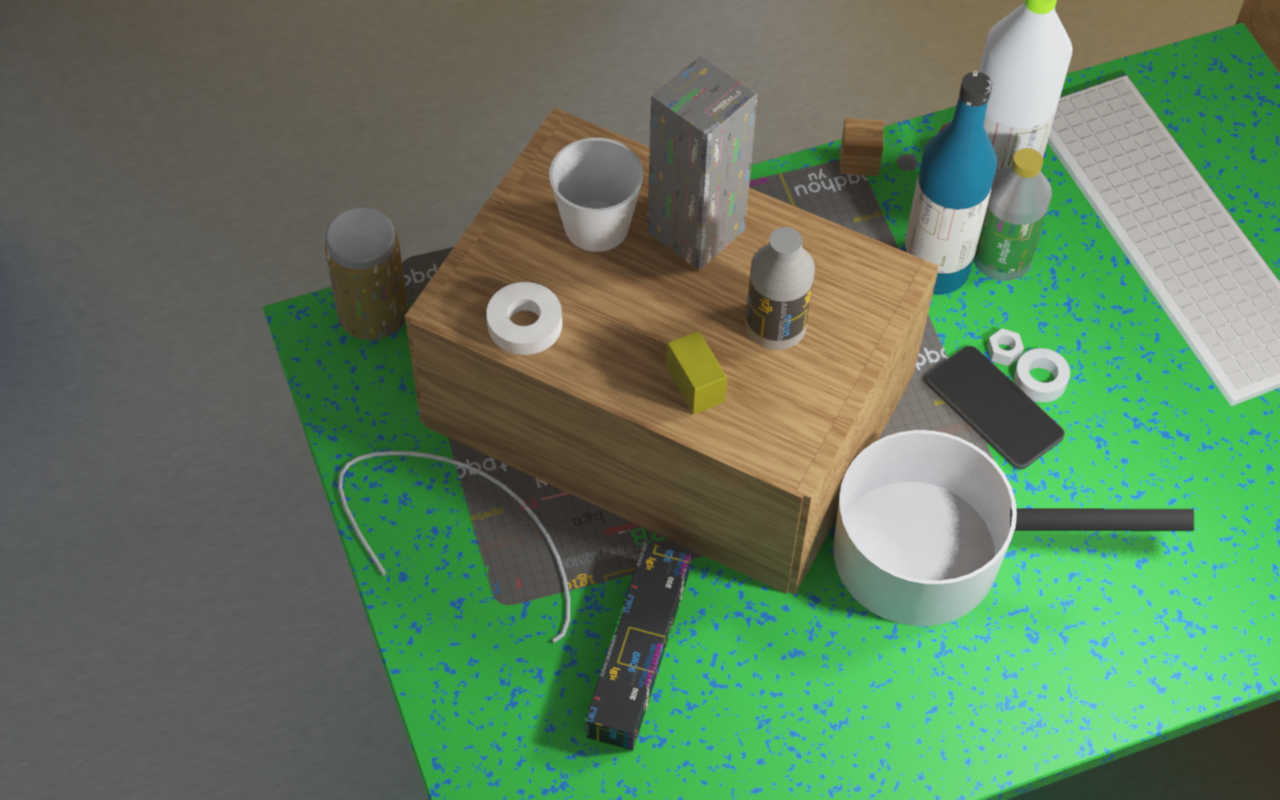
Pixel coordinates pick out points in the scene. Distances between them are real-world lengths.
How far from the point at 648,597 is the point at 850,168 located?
602mm

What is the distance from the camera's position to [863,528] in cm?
205.9

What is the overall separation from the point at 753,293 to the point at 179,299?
1400 millimetres

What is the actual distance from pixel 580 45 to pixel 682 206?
1455mm

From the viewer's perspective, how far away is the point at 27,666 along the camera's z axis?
2.725 meters

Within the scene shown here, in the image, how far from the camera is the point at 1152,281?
221.9 centimetres

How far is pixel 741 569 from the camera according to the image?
6.655 ft

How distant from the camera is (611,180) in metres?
2.014

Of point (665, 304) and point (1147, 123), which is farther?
point (1147, 123)

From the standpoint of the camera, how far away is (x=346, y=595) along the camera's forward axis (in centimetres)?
278.8

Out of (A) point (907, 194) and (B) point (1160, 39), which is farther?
(B) point (1160, 39)

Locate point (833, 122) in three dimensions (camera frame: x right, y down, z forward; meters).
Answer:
(0.308, -0.442, 3.252)

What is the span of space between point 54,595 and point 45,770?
255mm

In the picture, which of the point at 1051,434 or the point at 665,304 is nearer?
the point at 665,304

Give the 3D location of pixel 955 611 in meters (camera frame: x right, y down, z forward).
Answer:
(0.308, 0.206, 1.991)

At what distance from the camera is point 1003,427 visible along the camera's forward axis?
2.121 metres

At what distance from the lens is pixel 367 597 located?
2015mm

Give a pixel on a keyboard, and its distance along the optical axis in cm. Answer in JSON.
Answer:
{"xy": [1174, 234], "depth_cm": 224.9}
